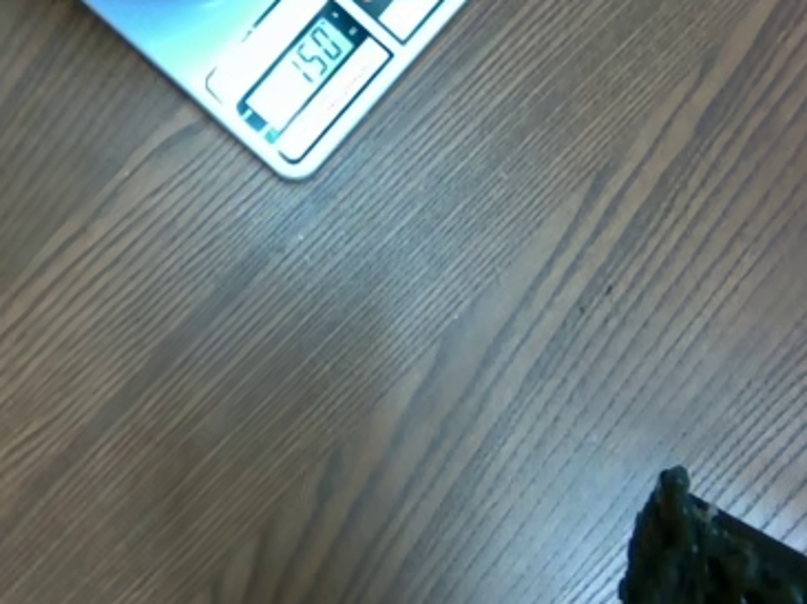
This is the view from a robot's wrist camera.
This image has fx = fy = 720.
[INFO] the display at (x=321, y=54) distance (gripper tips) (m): 0.261
